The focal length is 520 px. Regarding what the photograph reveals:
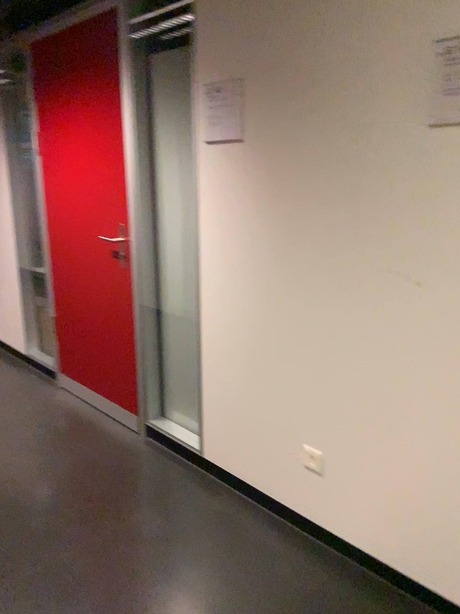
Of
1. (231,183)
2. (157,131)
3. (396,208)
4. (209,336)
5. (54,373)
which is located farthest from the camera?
(54,373)

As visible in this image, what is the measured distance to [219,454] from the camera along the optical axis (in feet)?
7.83

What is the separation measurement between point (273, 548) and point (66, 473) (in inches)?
41.6

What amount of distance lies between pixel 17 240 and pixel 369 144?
2.91 meters

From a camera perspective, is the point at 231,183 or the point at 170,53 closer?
the point at 231,183

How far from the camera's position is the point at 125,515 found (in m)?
2.17

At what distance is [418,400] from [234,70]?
4.29ft

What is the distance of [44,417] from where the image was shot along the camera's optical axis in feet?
9.97

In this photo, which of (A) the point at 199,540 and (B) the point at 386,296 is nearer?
(B) the point at 386,296

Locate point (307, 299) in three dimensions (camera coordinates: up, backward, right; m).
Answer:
(0.03, -1.83, 0.27)

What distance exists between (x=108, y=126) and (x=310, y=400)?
1.65 meters

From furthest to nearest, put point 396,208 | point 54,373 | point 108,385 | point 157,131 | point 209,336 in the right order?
point 54,373, point 108,385, point 157,131, point 209,336, point 396,208

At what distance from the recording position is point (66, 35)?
106 inches

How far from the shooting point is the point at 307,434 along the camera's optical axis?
1.95 metres

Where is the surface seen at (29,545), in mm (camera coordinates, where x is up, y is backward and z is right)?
(-907, -1997, -762)

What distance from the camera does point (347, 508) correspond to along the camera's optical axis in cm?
187

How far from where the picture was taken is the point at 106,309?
2.90 meters

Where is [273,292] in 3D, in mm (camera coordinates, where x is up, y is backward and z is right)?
(56, -1946, 162)

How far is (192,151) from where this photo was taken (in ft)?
7.53

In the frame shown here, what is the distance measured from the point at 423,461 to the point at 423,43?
1.20 m

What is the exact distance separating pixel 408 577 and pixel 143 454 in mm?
1405

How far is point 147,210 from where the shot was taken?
8.34ft

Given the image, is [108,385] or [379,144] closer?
[379,144]
